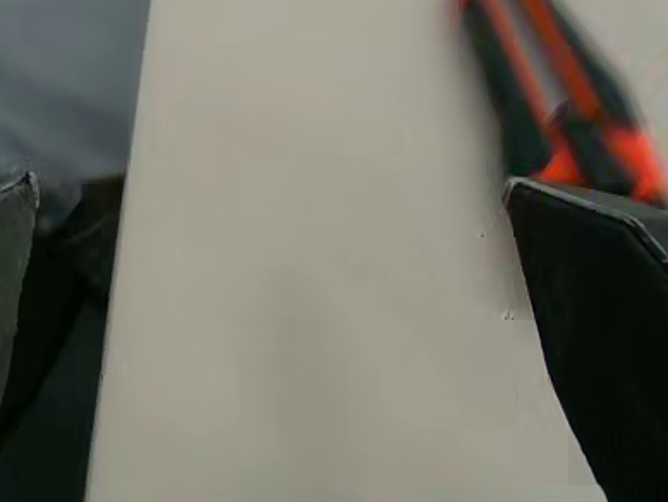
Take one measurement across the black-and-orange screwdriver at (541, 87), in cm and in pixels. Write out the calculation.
Physical size ~ 3.6 cm
Opposite edges: (495, 110), (602, 58)
Size in pixels = sqrt((602 - 495)**2 + (110 - 58)**2) = 119 px
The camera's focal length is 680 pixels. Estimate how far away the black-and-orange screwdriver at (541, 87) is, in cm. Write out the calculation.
Distance = focal length * physical size / size in pixels = 680 * 3.6 / 119 = 20.6 cm
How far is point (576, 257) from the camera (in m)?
0.08
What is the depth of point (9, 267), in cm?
8.7
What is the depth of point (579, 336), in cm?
8.1
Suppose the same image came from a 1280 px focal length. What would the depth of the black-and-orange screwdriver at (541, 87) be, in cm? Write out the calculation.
Distance = focal length * physical size / size in pixels = 1280 * 3.6 / 119 = 38.7 cm
